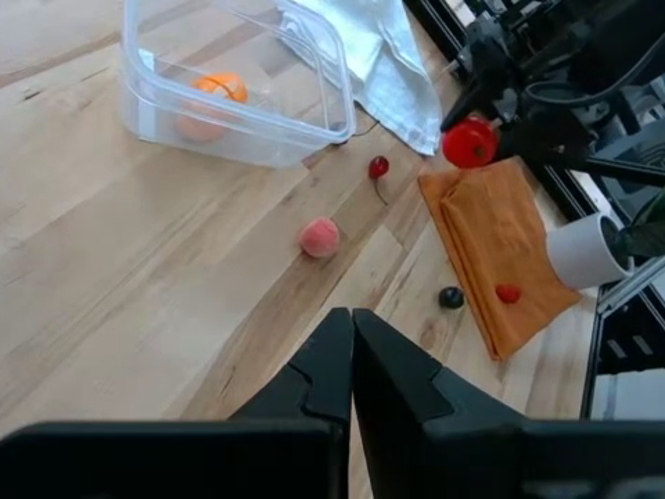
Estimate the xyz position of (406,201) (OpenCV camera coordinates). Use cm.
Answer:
(8.1, -5.3, 50.0)

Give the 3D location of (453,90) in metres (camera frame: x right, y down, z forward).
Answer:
(0.175, -0.230, 0.657)

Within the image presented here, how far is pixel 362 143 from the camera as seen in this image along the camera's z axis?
486 mm

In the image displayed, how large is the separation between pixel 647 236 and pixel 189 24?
0.582 meters

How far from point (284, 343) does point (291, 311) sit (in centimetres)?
2.7

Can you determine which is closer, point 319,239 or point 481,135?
point 319,239

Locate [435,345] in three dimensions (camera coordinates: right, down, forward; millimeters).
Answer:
(103, 96, 451)

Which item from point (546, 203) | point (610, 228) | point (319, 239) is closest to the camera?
point (319, 239)

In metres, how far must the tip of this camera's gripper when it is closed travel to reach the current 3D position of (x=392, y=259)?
0.349

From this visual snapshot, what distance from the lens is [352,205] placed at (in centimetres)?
44.5

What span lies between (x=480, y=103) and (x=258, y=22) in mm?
241

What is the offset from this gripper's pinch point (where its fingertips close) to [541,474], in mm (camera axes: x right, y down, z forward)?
(10, -2, -73)

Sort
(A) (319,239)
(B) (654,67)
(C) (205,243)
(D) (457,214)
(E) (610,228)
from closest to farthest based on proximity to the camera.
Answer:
(C) (205,243) → (A) (319,239) → (B) (654,67) → (D) (457,214) → (E) (610,228)

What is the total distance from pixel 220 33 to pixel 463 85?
1.342ft

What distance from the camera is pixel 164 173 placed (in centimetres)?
33.4

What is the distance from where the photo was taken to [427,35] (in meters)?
0.669

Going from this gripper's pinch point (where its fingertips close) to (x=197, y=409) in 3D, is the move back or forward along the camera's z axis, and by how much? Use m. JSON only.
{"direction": "forward", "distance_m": 0.183}

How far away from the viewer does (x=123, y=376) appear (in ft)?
0.895

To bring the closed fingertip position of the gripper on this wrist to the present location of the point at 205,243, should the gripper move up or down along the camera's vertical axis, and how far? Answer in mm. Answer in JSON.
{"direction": "up", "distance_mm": 25}

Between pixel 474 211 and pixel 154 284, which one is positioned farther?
pixel 474 211

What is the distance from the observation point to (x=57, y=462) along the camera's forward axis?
34 millimetres

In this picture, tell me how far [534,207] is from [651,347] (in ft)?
1.266

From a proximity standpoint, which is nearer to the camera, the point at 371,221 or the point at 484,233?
the point at 371,221

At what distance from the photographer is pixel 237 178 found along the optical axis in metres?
0.373

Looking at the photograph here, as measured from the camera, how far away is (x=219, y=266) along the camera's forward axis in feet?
1.104

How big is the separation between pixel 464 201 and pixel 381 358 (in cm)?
49.5

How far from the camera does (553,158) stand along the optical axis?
0.696 meters
